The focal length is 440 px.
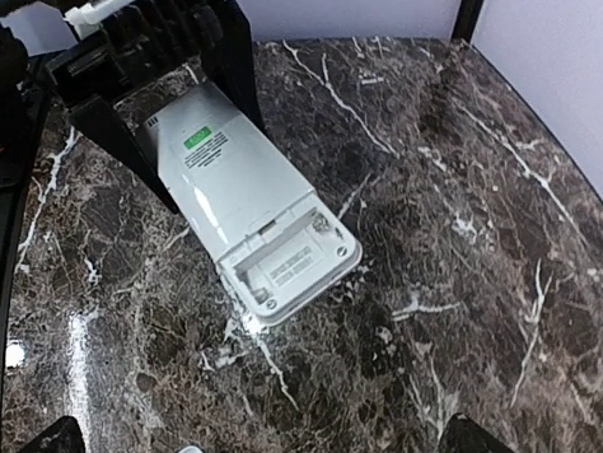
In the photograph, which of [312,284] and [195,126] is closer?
[312,284]

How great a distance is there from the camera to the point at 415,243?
0.424m

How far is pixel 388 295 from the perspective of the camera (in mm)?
385

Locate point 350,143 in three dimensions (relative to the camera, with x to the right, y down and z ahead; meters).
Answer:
(0.058, -0.097, 0.505)

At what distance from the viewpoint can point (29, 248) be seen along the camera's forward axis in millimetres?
371

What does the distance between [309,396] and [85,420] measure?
0.580ft

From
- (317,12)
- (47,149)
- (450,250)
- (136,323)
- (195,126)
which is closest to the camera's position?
(195,126)

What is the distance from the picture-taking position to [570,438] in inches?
12.21

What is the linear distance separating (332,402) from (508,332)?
18.1 cm

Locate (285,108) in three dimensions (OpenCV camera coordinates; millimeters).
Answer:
(-19, -147, 534)

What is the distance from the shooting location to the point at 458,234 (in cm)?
43.7

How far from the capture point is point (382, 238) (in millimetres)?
423

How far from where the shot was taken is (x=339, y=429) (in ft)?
1.012

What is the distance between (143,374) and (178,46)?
0.252 meters

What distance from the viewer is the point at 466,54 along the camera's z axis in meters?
0.690

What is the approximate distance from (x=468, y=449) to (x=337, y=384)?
260 millimetres

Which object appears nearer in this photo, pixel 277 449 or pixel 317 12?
pixel 277 449

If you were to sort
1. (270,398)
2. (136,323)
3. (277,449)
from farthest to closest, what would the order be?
(136,323)
(270,398)
(277,449)

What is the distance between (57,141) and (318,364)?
39.7cm

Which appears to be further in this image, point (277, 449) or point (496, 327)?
point (496, 327)

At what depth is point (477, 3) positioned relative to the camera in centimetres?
69.8

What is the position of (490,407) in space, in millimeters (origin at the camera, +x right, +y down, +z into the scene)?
(163, 152, 326)

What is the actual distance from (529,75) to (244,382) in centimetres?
64.1
